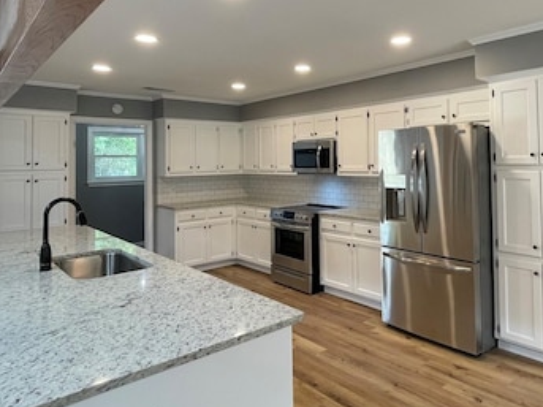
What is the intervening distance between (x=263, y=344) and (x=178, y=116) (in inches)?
199

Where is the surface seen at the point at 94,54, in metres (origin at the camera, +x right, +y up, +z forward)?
(-1.52, 1.33, 3.77)

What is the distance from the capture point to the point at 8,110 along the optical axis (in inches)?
195

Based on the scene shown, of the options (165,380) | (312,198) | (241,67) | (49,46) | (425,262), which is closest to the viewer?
(165,380)

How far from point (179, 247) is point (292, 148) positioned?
6.46 feet

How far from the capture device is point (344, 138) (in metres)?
4.77

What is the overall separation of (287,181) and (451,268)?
10.8 feet

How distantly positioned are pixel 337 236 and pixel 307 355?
1.57 meters

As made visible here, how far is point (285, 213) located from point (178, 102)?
2.31 m

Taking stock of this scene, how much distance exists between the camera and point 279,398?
1.50 metres

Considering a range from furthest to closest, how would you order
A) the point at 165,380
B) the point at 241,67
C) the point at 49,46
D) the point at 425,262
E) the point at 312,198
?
the point at 312,198 > the point at 241,67 > the point at 425,262 > the point at 49,46 > the point at 165,380

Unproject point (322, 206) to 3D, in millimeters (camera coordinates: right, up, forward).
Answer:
(699, -10, 5474)

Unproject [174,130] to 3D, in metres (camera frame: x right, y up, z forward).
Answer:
(-1.31, 1.07, 6.03)

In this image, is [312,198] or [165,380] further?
[312,198]

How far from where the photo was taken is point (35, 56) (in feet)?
7.18

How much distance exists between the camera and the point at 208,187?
6.70 m

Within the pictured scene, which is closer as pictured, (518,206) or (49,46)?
(49,46)

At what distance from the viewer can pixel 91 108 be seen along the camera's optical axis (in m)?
5.81

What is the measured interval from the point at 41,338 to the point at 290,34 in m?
2.43

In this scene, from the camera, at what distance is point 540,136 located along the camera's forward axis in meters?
2.73

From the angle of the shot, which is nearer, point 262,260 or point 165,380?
point 165,380

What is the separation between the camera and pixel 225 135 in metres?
6.48

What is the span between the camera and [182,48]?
3.47m
